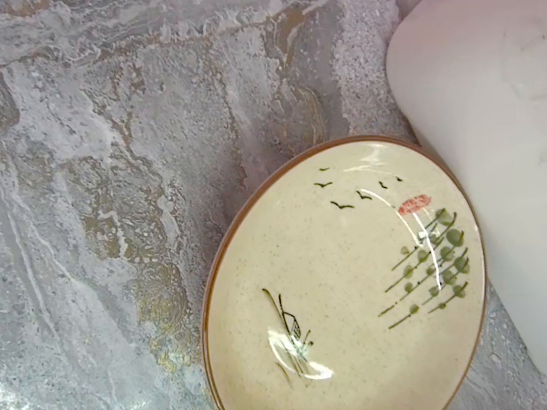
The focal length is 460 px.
The distance between the lens and the point at x=18, y=179 is 208 mm.
The distance between the lens and the point at x=45, y=256 is 216 mm.
The distance between the lens and the point at x=12, y=295 is 211 mm.
